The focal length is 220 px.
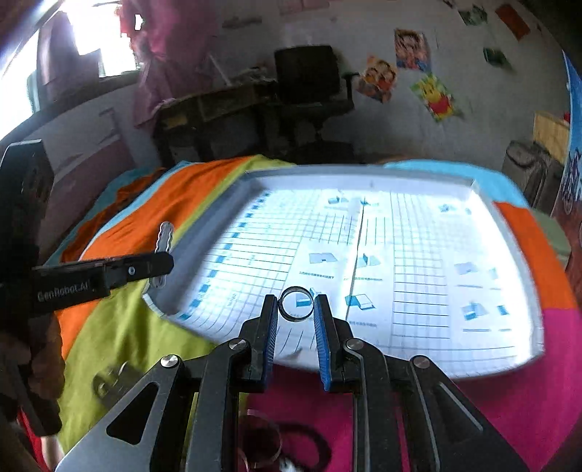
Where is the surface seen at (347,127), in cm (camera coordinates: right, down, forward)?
(47.2, -101.3, 169.9)

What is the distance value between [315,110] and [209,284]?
1317 mm

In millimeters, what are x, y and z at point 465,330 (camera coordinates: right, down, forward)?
(141, 70, 131)

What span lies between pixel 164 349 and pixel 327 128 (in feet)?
6.549

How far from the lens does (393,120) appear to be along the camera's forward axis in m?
1.500

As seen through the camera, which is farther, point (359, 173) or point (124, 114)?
point (124, 114)

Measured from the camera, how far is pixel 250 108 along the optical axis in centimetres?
118.1

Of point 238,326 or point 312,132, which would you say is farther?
point 312,132

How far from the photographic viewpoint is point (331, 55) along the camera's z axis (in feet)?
3.939

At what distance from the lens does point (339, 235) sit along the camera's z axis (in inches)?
9.39

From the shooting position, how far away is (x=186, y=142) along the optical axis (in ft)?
3.176

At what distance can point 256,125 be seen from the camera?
185.5 cm

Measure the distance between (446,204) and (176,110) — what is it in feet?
3.564

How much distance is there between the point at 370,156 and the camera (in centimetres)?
173.2

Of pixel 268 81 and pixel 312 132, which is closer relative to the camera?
pixel 268 81

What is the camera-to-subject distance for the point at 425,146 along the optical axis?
153.2cm

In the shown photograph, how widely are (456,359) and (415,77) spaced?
1944 mm

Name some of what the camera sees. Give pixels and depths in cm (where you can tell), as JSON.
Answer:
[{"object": "small metal ring", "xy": [297, 304]}, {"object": "shallow white tray", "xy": [251, 189], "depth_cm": 34.5}]
